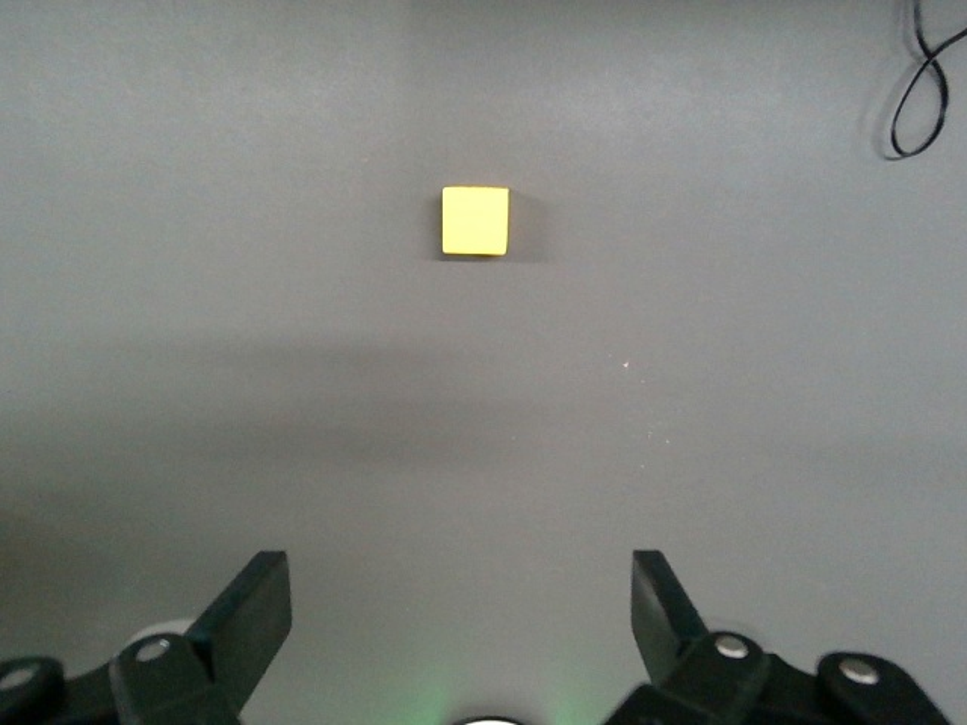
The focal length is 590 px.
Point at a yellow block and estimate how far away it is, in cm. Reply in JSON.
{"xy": [475, 210], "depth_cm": 45.6}
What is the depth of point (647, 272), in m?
0.497
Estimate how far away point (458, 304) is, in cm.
51.2
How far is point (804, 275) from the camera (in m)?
0.491
